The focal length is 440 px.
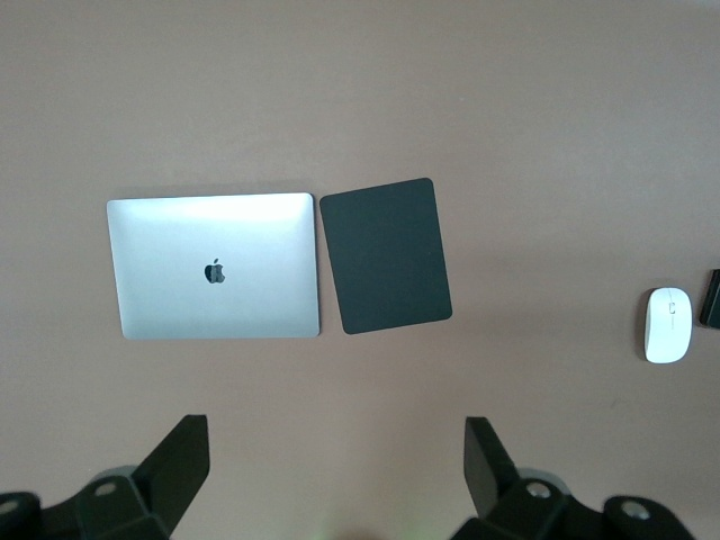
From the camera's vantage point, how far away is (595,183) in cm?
61.0

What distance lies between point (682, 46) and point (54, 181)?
901mm

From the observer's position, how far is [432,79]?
0.597m

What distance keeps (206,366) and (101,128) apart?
38.2 cm

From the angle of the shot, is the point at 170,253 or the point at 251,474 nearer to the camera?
the point at 170,253

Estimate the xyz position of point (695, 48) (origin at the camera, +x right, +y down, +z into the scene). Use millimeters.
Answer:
(443, -301, 579)

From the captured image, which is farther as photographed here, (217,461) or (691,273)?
(217,461)

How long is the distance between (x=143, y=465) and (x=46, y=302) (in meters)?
0.702

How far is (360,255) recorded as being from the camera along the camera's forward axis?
0.639 metres

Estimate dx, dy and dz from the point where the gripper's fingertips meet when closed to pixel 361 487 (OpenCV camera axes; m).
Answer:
(0.007, 0.281, 0.535)

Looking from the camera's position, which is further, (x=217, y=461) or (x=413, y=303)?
(x=217, y=461)

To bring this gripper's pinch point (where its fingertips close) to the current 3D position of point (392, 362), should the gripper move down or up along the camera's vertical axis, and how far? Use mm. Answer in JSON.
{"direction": "down", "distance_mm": 71}

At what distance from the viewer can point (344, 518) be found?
70.9cm

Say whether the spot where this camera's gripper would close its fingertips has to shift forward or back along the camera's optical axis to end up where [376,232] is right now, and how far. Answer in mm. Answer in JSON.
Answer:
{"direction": "forward", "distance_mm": 468}

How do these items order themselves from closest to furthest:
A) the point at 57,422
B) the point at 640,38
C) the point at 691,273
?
the point at 640,38
the point at 691,273
the point at 57,422

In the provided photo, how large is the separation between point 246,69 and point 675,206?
0.633 m

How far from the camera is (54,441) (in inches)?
27.84

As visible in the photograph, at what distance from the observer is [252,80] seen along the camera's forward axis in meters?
0.607

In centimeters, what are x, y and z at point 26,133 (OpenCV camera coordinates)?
(-49.2, -20.7, 63.1)

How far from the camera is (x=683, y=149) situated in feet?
1.963

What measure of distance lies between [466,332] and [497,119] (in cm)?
30.7

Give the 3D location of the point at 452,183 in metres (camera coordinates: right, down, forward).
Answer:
(0.126, -0.129, 0.618)

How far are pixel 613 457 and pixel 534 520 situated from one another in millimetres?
718

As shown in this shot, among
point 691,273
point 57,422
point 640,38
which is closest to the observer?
point 640,38

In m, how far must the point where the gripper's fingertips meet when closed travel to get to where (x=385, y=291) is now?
0.485

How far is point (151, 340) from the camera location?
26.47 inches

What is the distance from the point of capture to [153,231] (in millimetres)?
637
